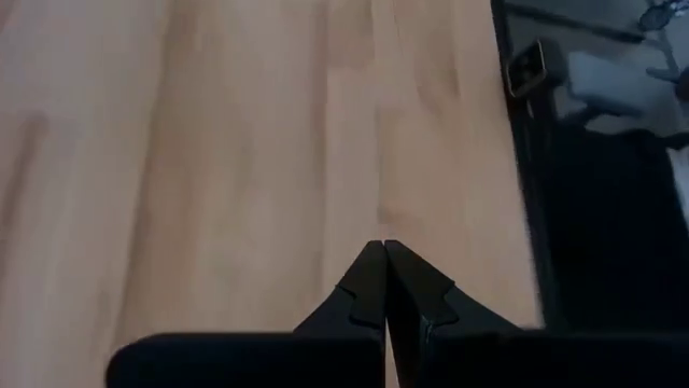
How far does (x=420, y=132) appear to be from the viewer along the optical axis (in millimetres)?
334

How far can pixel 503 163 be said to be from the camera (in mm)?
348

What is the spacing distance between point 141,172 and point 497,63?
37.0 centimetres

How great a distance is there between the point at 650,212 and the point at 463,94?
238 millimetres

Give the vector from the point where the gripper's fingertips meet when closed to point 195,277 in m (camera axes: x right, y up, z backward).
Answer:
(-0.119, -0.038, -0.139)

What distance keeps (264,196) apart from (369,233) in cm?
9.1

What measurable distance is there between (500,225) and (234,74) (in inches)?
10.90

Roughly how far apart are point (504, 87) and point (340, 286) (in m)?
0.374

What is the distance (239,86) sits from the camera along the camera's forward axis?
0.300 metres

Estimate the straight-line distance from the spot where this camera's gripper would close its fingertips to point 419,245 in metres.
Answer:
0.198

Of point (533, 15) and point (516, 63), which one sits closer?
point (516, 63)

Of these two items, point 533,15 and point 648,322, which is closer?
point 648,322

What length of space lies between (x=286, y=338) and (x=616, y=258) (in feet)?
1.357

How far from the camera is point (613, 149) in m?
0.382

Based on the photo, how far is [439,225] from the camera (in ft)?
1.017

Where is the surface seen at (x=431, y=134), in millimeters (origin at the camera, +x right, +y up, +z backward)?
(81, 61, -336)

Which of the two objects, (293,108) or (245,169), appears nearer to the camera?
(245,169)

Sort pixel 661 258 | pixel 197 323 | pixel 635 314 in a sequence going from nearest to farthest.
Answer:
pixel 197 323 < pixel 635 314 < pixel 661 258

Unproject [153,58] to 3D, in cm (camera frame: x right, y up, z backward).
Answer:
(-16.1, 11.5, -28.7)

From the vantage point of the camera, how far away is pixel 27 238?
9.04 inches

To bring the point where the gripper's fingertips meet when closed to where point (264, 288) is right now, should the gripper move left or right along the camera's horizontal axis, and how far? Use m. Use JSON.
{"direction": "left", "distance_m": 0.072}

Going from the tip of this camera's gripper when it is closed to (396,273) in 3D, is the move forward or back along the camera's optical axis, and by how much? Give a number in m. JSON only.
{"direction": "back", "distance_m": 0.028}

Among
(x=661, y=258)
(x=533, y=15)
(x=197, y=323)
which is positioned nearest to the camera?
(x=197, y=323)

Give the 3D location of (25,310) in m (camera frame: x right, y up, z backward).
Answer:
(-0.204, -0.072, -0.219)

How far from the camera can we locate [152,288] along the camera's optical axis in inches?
9.44

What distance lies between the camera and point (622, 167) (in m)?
0.378

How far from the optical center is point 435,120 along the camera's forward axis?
0.342m
